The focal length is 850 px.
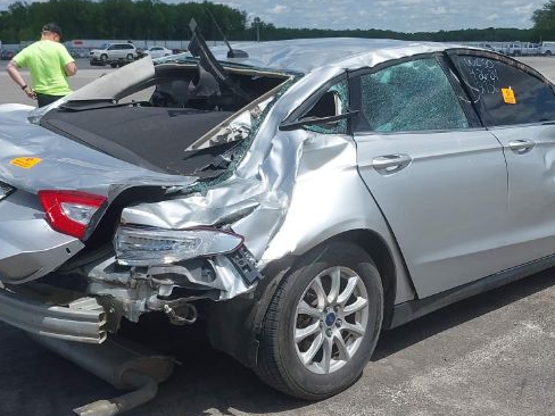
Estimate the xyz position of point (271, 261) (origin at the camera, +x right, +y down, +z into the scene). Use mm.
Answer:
(-26, 227, 3584)

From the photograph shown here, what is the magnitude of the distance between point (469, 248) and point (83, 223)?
2.15 metres

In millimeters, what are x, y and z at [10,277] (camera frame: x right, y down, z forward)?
(-1078, 283, 3486)

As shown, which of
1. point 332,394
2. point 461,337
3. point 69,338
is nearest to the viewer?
point 69,338

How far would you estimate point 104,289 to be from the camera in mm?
3467

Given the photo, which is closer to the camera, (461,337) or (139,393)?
(139,393)

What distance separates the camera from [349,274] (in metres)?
3.99

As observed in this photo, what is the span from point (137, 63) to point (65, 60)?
4.74 meters

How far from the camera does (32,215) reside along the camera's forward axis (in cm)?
352

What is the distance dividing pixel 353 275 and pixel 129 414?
1.21 metres

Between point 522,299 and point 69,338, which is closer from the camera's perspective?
point 69,338

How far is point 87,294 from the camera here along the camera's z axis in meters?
3.54

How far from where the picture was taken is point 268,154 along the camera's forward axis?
12.6 ft

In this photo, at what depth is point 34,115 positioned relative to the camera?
4912 mm

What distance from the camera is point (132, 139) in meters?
4.22

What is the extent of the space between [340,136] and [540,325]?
1878 millimetres

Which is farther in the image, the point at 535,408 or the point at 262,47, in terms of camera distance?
the point at 262,47

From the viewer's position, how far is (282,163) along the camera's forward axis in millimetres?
3803

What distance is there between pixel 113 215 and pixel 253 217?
572 mm

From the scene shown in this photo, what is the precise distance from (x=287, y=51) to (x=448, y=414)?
2155 mm

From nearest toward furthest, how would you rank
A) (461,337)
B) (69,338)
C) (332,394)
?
(69,338) < (332,394) < (461,337)

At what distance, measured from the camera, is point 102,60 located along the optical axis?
60.6 m

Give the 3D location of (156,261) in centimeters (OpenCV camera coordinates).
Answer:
(-47, 21, 334)
